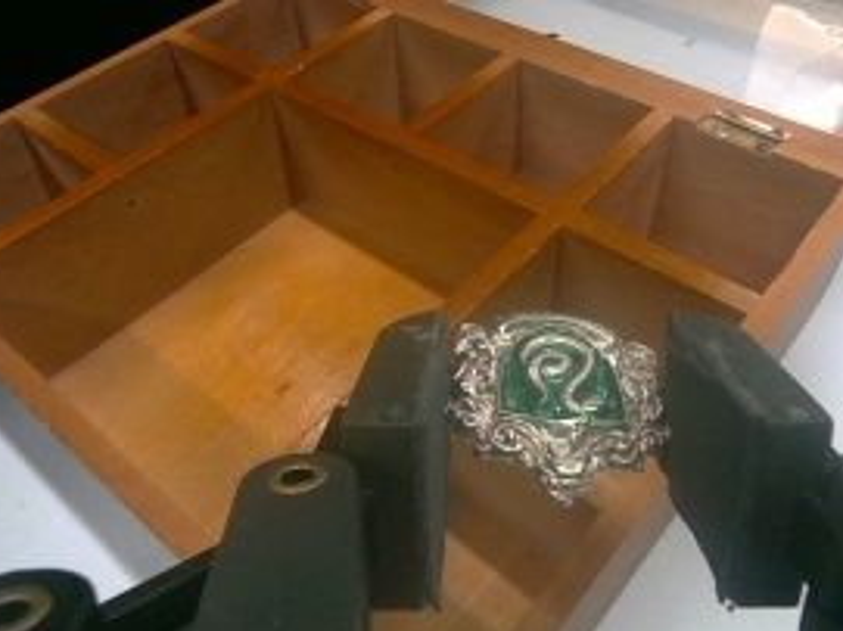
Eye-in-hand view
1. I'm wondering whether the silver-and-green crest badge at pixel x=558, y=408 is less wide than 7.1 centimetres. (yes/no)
Yes
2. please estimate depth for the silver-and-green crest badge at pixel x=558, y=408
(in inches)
About 3.6 inches
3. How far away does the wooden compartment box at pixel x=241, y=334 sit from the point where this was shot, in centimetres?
About 23.5 centimetres
